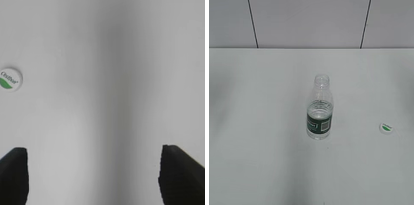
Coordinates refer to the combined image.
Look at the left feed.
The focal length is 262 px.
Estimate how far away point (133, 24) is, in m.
0.35
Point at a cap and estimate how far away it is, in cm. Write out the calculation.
Position in the image: (9, 79)
Opposite edges: (10, 67), (10, 90)
Span in pixels = 90 − 67 = 23 px
Real span ≈ 3.0 cm
Distance from the camera = focal length × real span / span in pixels = 262 × 3.0 / 23 = 34.2 cm
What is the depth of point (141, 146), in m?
0.37
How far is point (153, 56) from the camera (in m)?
0.35
